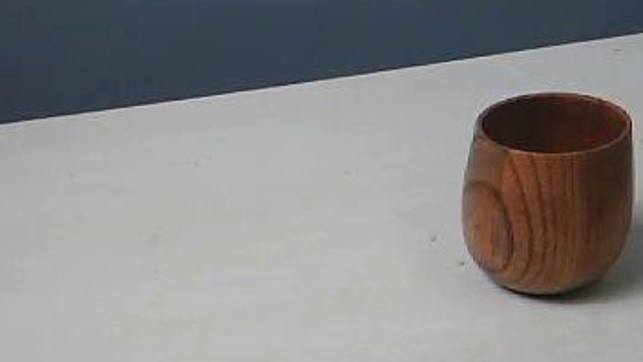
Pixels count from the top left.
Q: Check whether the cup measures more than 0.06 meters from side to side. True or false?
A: True
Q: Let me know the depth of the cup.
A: 0.413 meters
